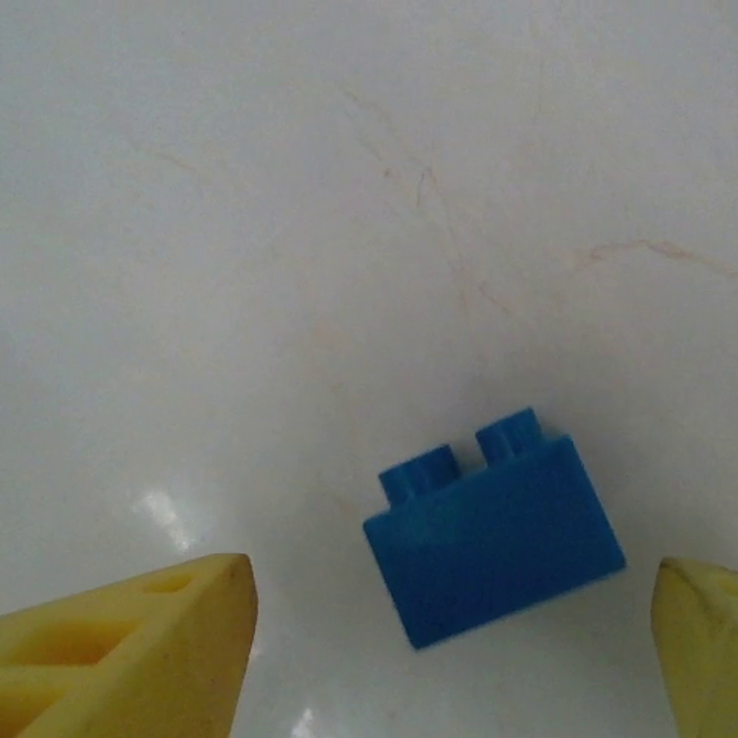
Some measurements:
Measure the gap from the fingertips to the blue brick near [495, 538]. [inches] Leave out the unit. 0.7
